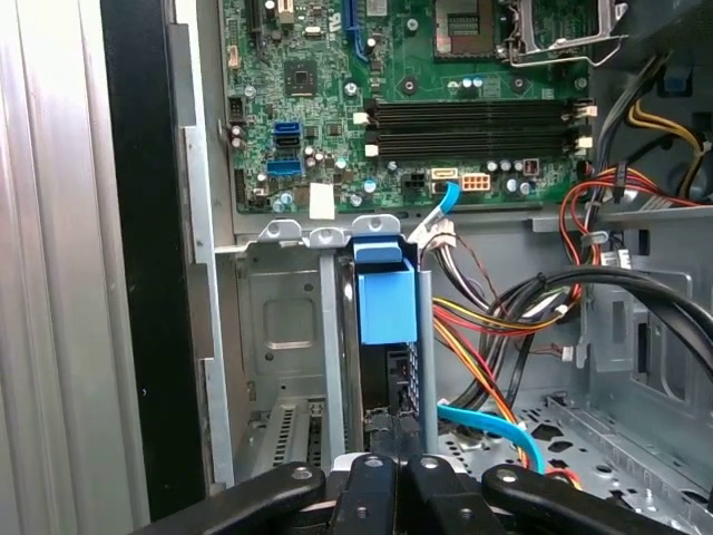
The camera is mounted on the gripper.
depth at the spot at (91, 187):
12 in
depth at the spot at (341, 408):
7 in
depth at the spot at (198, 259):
6 in
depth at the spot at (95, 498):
12 in
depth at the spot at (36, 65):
12 in
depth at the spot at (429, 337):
7 in
